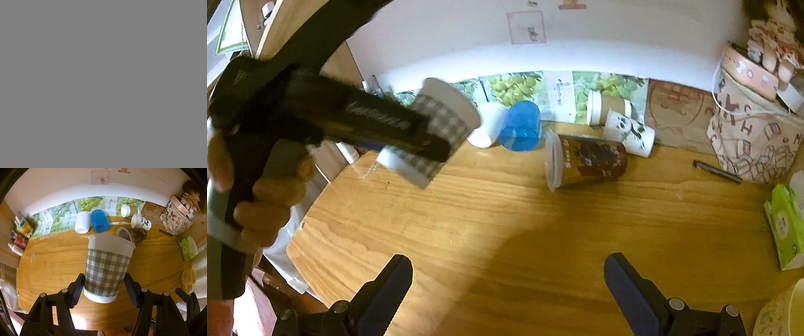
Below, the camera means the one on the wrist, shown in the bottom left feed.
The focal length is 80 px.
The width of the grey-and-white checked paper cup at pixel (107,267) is 5.2 cm.
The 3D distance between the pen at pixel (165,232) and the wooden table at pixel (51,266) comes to 60.8 cm.
